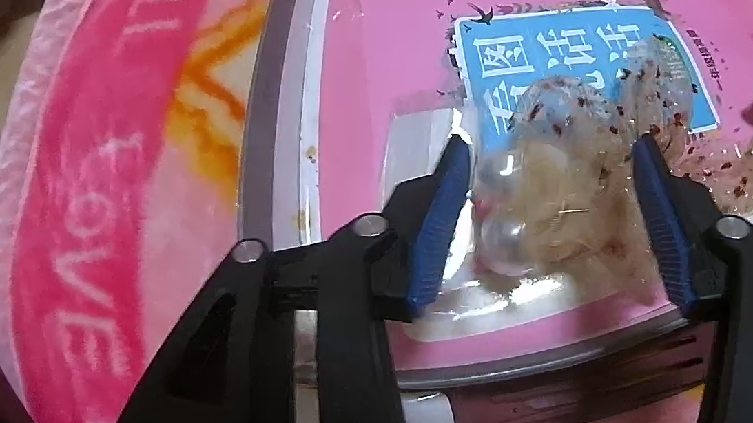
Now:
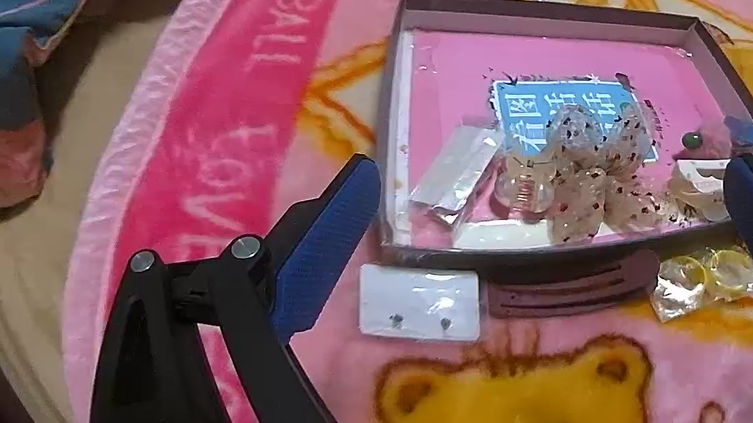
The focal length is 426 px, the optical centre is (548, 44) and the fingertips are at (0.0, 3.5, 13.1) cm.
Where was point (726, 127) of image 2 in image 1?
out of view
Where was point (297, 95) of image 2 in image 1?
[171, 80]
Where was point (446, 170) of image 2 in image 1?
[382, 183]
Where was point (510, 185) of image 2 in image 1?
[489, 207]
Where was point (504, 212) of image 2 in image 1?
[484, 260]
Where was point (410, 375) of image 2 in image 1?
out of view
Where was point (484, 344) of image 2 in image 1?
out of view
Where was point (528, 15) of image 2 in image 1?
out of view
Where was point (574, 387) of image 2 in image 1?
out of view
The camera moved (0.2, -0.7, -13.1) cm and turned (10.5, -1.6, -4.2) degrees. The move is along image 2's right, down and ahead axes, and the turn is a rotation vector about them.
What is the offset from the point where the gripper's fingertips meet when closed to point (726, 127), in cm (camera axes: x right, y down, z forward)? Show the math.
Match in image 1: out of view, so can't triangulate
Estimated depth ≈ 32.0 cm
Right of the camera ≈ 14.5 cm
Down from the camera ≈ 6.8 cm
From the fingertips = (right, down, depth) - fingertips = (14.5, 6.8, 32.0) - (0.0, 3.5, 13.1) = (14.5, 3.3, 18.9) cm
Between the fingers? no
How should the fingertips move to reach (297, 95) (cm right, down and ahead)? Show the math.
Match in image 1: (171, 80)
Lens distortion: too large to triangulate
Estimated depth ≈ 28.2 cm
Right of the camera ≈ -19.1 cm
Down from the camera ≈ 3.9 cm
From the fingertips = (right, down, depth) - fingertips = (-19.1, 3.9, 28.2) - (0.0, 3.5, 13.1) = (-19.1, 0.4, 15.1) cm
Between the fingers? no
